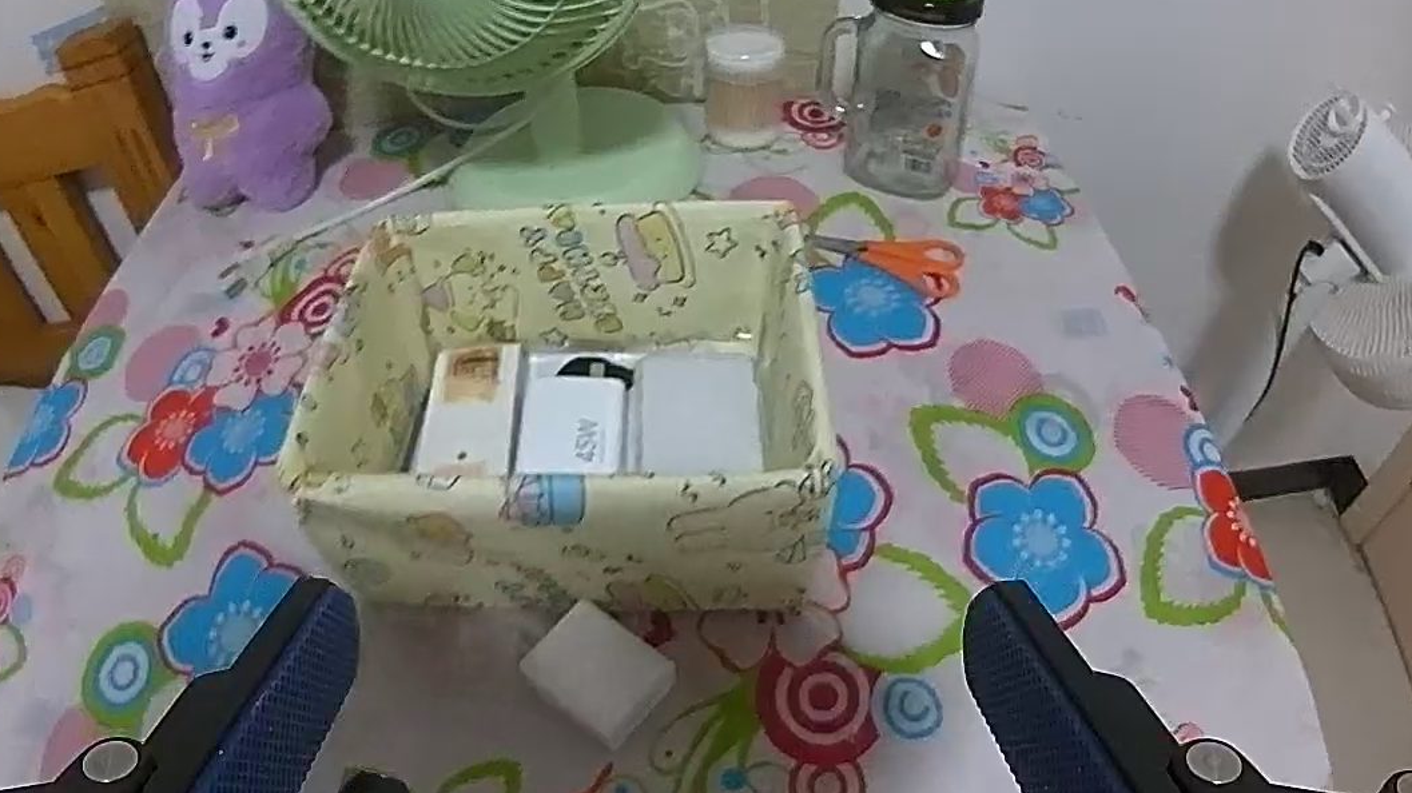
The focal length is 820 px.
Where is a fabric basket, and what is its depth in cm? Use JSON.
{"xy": [557, 533], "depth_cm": 27.7}
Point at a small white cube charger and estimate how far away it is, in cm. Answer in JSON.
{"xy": [595, 673], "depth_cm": 29.2}
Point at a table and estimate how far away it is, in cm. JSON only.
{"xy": [1233, 670], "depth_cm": 28.5}
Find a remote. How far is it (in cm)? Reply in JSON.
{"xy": [468, 433], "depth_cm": 37.0}
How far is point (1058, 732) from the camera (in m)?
0.080
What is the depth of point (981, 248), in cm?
48.4
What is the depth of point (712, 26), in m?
0.586
